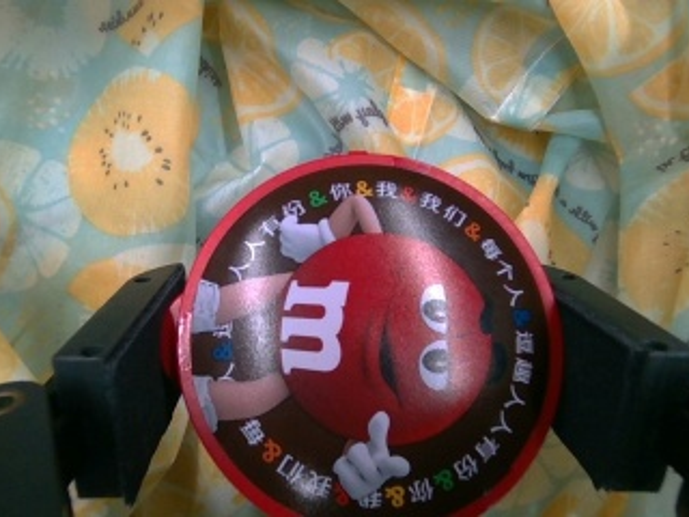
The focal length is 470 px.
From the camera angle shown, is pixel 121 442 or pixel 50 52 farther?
pixel 50 52

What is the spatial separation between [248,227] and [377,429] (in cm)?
3.9

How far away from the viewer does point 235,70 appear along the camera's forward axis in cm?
15.1

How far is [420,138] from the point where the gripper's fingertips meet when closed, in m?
0.070

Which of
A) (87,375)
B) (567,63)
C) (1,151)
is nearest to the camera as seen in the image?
(87,375)

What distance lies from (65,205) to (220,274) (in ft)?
0.278

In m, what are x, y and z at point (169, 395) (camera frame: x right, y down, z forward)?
(-0.032, 0.025, 0.084)

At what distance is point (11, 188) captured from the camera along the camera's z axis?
127 mm

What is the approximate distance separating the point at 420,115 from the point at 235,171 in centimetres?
6.4

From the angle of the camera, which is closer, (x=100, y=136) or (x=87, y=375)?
(x=87, y=375)

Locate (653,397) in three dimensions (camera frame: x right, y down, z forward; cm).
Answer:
(4.3, 1.9, 6.8)

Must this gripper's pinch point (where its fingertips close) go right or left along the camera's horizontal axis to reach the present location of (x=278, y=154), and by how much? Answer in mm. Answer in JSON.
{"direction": "left", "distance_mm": 21}

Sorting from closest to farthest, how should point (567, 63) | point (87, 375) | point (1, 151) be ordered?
1. point (87, 375)
2. point (1, 151)
3. point (567, 63)

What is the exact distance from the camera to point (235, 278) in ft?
0.251

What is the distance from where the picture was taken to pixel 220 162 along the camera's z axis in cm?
14.5

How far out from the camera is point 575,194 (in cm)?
16.1

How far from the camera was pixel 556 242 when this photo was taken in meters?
0.152

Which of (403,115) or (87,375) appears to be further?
(403,115)

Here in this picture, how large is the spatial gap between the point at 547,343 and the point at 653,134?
98 mm

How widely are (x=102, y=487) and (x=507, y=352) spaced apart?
0.217 feet

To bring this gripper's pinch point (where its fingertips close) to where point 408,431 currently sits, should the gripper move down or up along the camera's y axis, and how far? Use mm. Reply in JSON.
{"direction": "down", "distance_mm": 19}

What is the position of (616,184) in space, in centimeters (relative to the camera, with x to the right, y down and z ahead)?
(8.6, -2.4, 15.5)

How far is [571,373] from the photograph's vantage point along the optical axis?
3.15 inches

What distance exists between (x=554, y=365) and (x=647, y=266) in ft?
0.234

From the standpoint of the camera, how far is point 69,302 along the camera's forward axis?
0.421ft

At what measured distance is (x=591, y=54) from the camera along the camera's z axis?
0.457ft

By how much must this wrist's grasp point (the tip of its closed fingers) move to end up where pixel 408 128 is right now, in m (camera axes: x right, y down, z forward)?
(0.020, -0.051, 0.043)
